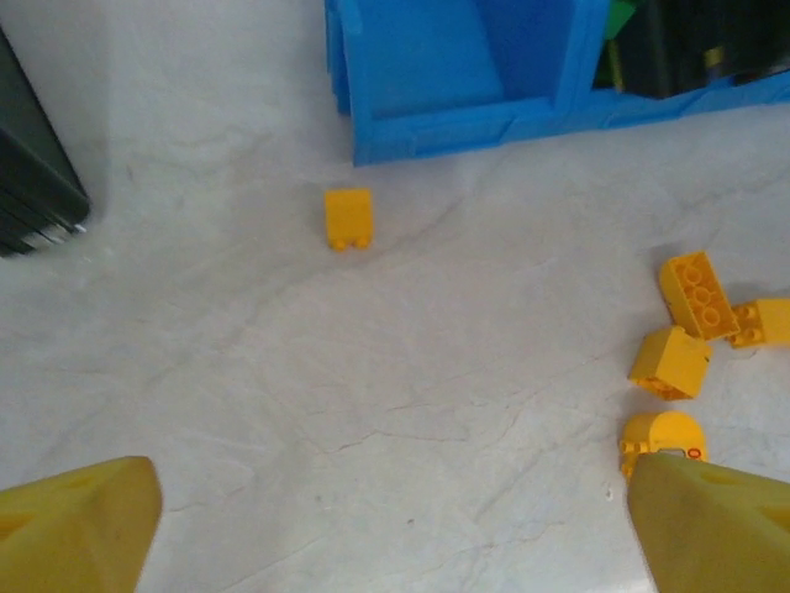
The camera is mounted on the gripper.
Q1. How far ahead of the fingertips is the small orange studded plastic brick at 763,320, measured along the gripper's pointing direction? In inches, please. Number only.
A1. 8.9

Q2. Looking at the gripper, is the small orange studded plastic brick at 763,320 off to its left or its right?
A2. right

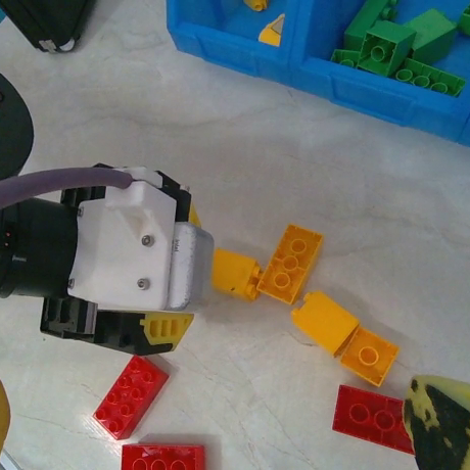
Q3. How far ahead of the fingertips is the red lego at 370,416, measured along the gripper's pointing direction? In inches, please. Number only.
A3. 5.0

Q4. Looking at the gripper, is the long green brick at 351,38 off to its left or its right?
A4. right

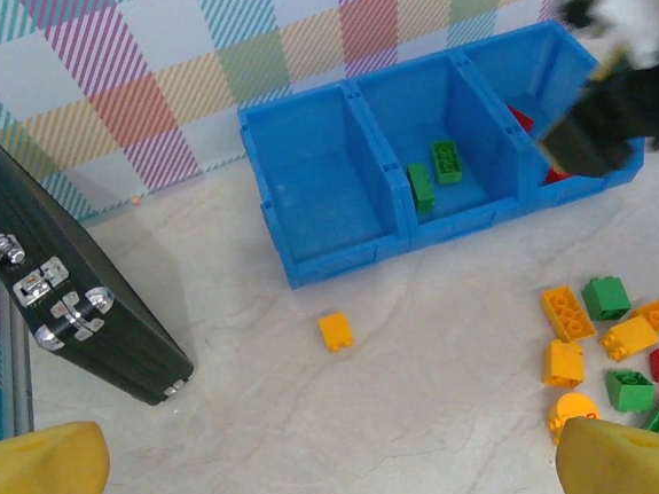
Q5. How far ahead of the fingertips is the black latched case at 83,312, measured along the gripper's pointing direction? In inches, please. Number only.
A5. 9.1

Q6. Looking at the gripper, is the black latched case off to its left or its right?
A6. left

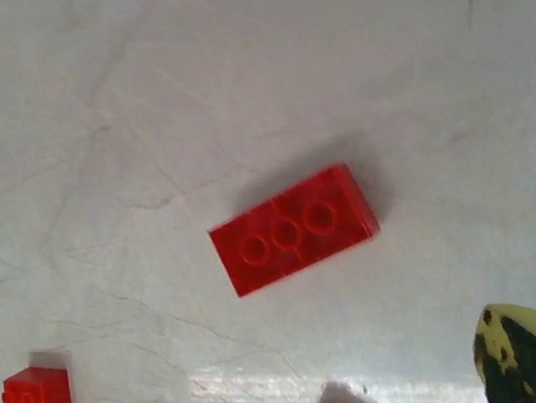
Q7. How far ahead of the fingertips is the red lego at 321,217, measured along the gripper's pointing direction? In inches, please. Number only.
A7. 3.9

Q8. Looking at the gripper, is the red lego at 321,217 off to its left or its right?
A8. right

